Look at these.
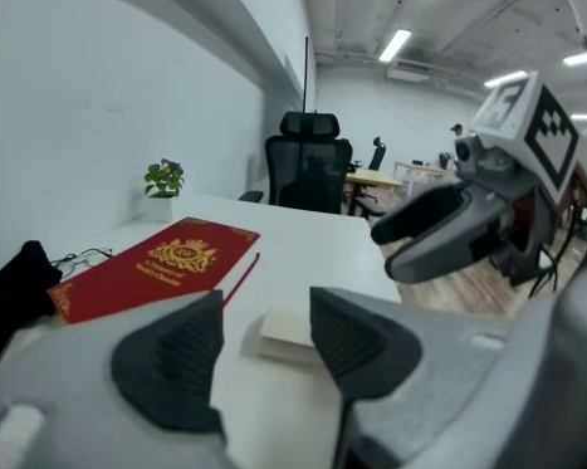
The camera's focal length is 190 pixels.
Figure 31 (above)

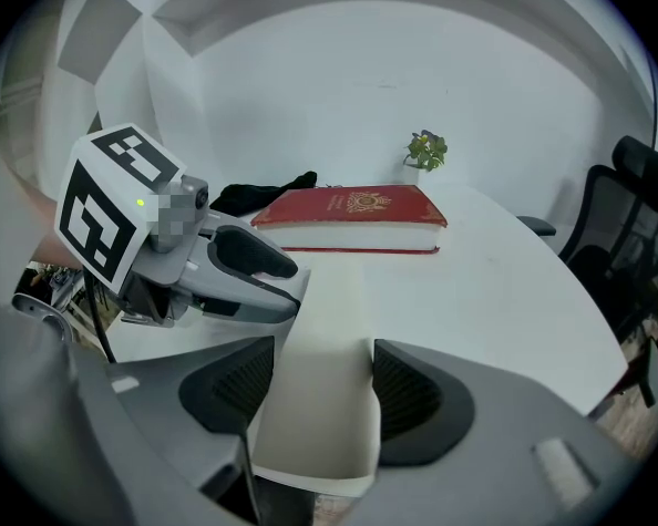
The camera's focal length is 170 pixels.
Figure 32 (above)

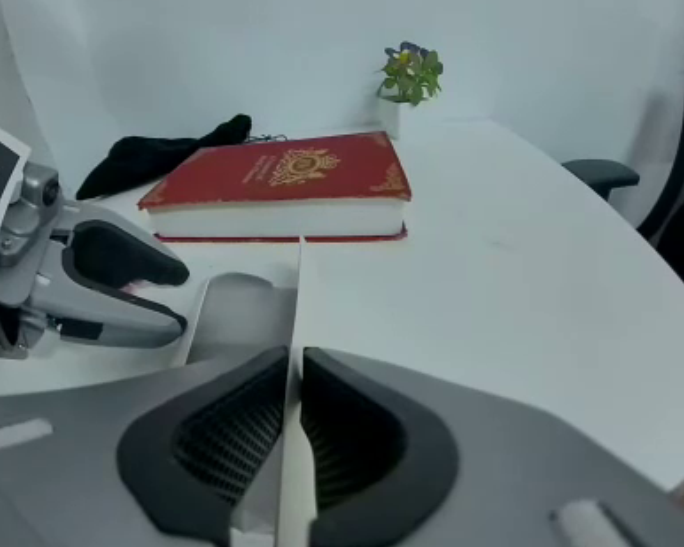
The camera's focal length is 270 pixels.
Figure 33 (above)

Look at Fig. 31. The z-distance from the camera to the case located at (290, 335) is 7.4 in.
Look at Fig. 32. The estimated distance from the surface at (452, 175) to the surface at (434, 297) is 19.1 in.
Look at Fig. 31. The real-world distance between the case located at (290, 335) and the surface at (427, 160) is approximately 192.2 in.
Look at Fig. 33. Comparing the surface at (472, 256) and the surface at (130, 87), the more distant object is the surface at (130, 87).
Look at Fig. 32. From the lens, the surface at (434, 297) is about 6.4 in away.
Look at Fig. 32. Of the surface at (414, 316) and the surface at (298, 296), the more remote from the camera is the surface at (298, 296).
